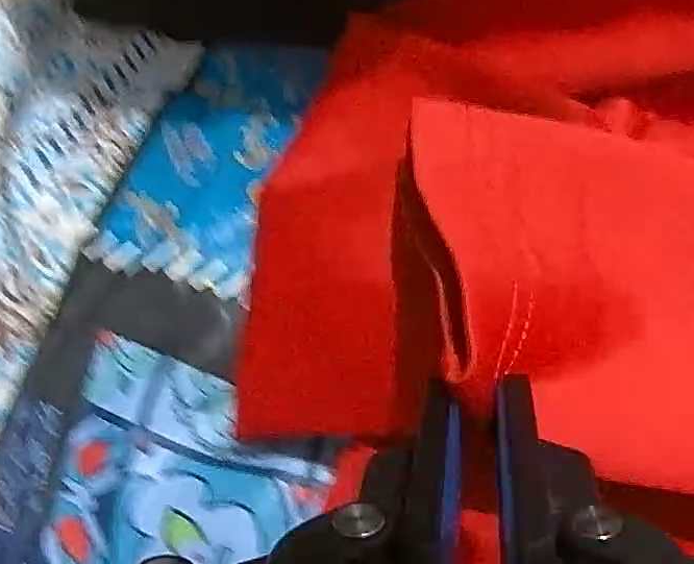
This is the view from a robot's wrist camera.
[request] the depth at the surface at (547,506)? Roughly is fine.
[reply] About 3 inches from the camera.
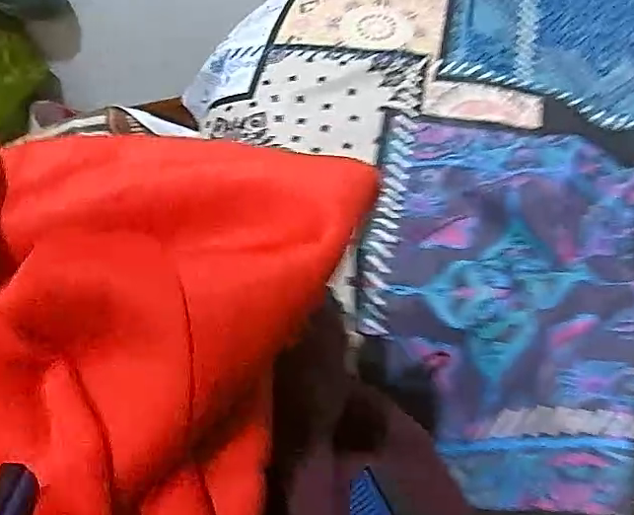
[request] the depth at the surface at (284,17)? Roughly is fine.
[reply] About 19 inches from the camera.
